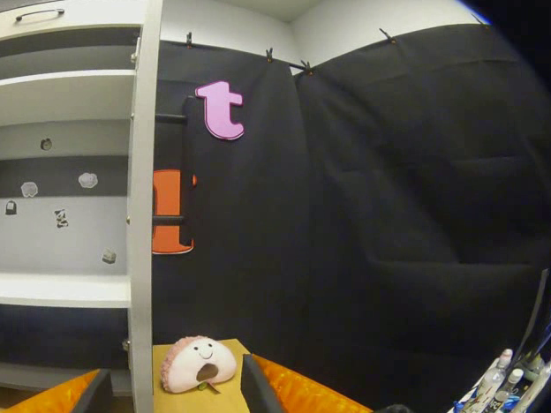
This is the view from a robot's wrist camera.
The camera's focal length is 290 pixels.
Operator: I want to know how far the spot at pixel (60, 93) is from the camera. Reply in plain English.
Robot: Roughly 45.8 centimeters from the viewpoint.
Operator: Find the depth of the pink plush toy located at (200, 364). Reply in plain English.
Robot: Looks like 62.6 centimeters.
Operator: The spot at pixel (46, 146) or the spot at pixel (271, 144): which one is nearer the camera? Reply in plain English.
Robot: The spot at pixel (46, 146) is nearer the lens.
Operator: Does the spot at pixel (59, 108) sit beyond the 29 centimeters mark from the camera?
Robot: Yes.
Operator: Compared with the spot at pixel (41, 270), is the spot at pixel (388, 248) farther from the camera?
Robot: Yes.
Operator: depth of the spot at pixel (79, 110)
Reply in plain English.
Robot: Roughly 57.3 centimeters from the viewpoint.
Operator: Could you tell me how far apart the spot at pixel (41, 270) and the pink plush toy located at (200, 364) really are? Reply in plain English.
Robot: About 53.5 centimeters.
Operator: How long would a straight line from the spot at pixel (46, 146) to the spot at pixel (79, 110) be? Reply in plain English.
Robot: Roughly 16.3 centimeters in a straight line.
